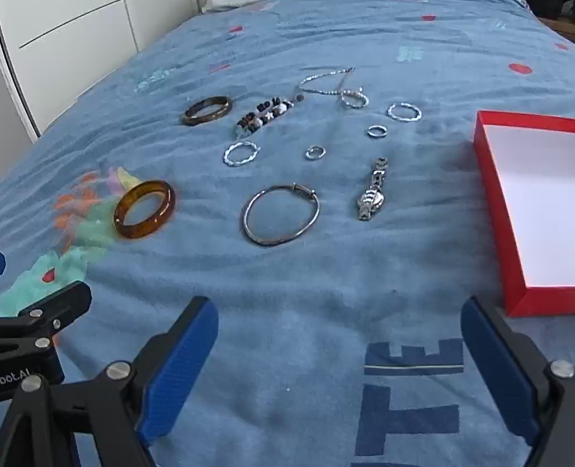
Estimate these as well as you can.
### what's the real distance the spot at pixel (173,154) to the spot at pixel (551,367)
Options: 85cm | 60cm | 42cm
42cm

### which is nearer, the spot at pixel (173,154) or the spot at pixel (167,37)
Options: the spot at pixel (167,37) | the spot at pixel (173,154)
the spot at pixel (173,154)

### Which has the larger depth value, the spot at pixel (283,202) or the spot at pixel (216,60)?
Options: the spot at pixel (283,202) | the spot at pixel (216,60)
the spot at pixel (216,60)

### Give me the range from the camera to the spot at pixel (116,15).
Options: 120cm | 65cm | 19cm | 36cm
120cm

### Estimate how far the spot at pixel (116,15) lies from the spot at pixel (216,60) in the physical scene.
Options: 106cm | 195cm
106cm

